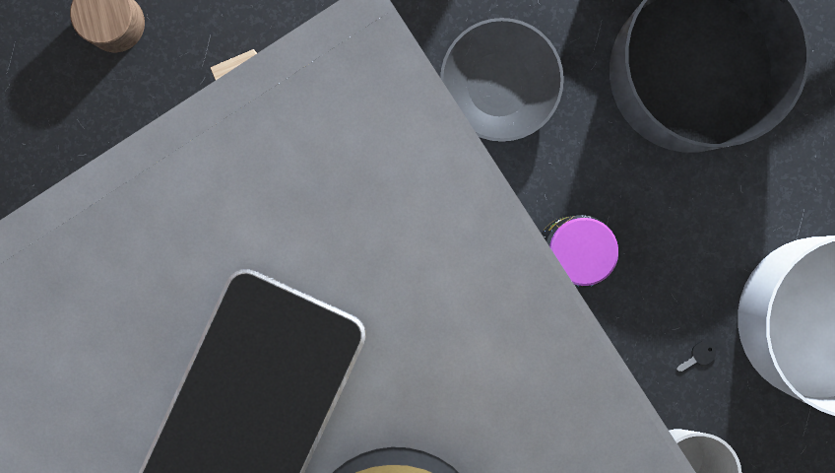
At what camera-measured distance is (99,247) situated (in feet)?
1.663

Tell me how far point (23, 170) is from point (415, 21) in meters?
0.424

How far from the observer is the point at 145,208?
0.507 metres

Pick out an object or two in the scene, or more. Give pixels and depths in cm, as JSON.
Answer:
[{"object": "jar", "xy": [583, 248], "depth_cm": 96.9}]

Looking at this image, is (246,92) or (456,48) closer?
(246,92)

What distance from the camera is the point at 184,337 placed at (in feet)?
1.663

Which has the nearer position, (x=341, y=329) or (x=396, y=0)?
(x=341, y=329)

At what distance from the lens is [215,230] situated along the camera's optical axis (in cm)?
50.7

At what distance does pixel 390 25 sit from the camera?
1.663 feet

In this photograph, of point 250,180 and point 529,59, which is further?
point 529,59

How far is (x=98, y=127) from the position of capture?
1.067 metres

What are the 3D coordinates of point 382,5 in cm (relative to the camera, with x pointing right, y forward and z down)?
(-1.7, 50.6, -11.1)

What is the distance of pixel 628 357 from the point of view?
106.7 cm

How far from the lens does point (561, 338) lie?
0.507 meters

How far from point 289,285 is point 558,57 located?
23.26 inches

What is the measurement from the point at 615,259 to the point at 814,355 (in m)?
0.257

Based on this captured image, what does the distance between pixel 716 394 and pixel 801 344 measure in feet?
0.323

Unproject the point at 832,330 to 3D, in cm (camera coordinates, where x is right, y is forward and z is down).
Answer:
(41.8, 106.3, 9.5)
